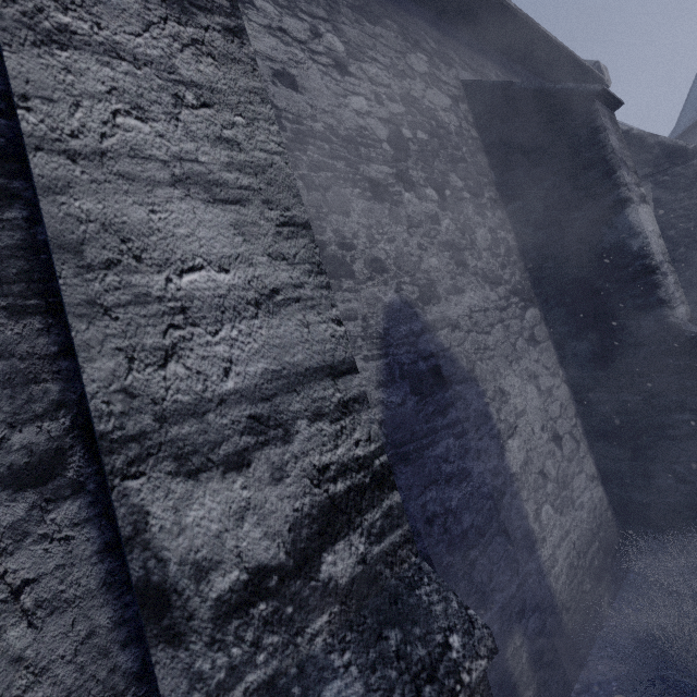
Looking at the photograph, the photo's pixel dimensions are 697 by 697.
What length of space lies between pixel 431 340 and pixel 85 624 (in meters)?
2.49

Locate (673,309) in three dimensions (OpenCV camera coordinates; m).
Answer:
(2.98, -0.35, 3.20)

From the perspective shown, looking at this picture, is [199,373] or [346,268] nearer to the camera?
[199,373]

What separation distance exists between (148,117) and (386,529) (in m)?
1.19

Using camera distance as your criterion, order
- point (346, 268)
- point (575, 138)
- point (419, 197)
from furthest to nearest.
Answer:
point (575, 138), point (419, 197), point (346, 268)

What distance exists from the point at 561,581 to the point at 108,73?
4.23m

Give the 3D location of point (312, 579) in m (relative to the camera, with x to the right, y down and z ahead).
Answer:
(-0.08, 0.50, 0.76)

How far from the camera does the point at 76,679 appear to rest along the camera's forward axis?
1.25m

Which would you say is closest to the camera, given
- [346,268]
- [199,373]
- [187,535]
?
[187,535]

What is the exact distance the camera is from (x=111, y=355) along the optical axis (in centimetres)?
67

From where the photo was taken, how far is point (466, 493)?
2.62 metres

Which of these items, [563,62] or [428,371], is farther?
[563,62]

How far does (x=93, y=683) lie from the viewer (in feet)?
4.17

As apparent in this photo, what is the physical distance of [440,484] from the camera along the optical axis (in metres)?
2.49

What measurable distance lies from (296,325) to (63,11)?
2.95 ft

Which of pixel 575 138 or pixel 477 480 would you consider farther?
pixel 575 138

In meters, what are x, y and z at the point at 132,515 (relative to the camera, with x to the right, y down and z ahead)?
(-0.38, 0.30, 0.62)

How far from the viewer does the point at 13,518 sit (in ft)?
4.12

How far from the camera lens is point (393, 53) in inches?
139

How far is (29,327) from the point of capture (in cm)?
141

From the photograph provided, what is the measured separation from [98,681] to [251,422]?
1364mm

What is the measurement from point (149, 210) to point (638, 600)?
475cm

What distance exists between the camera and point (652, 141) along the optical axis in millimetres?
6531
